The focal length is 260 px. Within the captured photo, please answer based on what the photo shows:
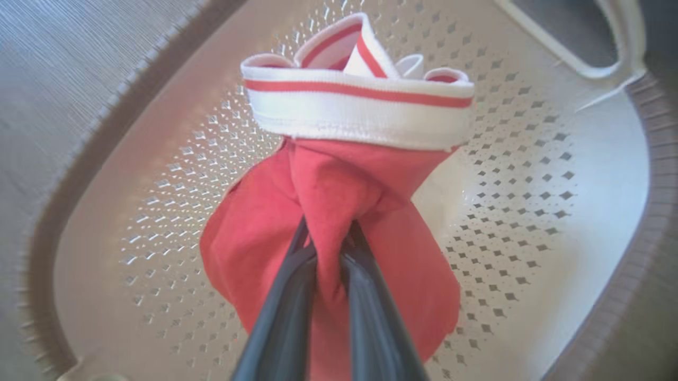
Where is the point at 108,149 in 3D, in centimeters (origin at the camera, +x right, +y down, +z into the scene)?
(-23.2, -3.3, 25.6)

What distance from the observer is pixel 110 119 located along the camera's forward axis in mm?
257

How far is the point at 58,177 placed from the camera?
250 millimetres

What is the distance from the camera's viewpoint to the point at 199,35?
0.266 meters

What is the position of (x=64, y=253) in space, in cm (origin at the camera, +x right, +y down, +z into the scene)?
(-27.1, 7.1, 24.4)

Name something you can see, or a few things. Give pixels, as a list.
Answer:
- red clothing (328,186)

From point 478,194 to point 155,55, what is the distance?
1.144 feet

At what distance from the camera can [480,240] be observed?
0.208 metres

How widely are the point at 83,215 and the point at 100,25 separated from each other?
7.97 inches

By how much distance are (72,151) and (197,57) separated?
159 mm

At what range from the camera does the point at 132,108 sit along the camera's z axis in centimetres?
25.9

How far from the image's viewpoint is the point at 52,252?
0.789 feet

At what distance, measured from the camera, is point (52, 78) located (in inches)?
10.15

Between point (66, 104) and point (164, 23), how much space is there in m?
0.132

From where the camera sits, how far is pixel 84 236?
246 mm
